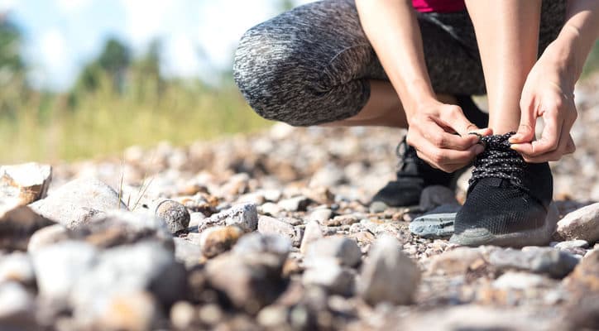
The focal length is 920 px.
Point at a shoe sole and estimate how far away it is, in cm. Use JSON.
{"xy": [510, 237], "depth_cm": 91.0}
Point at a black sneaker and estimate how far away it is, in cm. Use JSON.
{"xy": [421, 169], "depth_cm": 126.2}
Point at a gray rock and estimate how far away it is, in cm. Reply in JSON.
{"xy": [128, 277], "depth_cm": 68.4}
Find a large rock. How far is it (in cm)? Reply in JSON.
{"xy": [79, 202], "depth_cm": 100.2}
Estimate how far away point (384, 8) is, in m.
1.073
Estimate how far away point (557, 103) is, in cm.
89.5
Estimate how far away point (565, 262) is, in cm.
78.8
